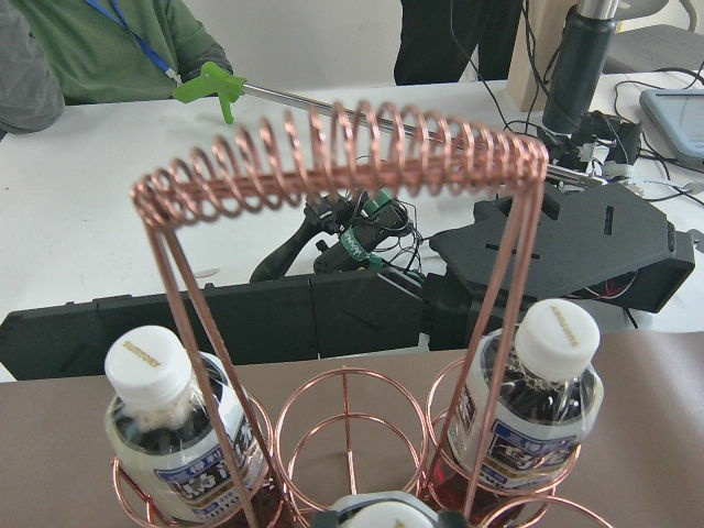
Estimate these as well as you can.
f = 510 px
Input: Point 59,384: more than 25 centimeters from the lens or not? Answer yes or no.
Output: yes
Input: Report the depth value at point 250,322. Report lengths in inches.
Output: 18.8 inches
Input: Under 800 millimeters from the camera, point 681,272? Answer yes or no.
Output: yes
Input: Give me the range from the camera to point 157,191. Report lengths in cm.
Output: 11.5 centimeters
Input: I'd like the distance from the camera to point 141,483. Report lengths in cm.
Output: 23.3 centimeters
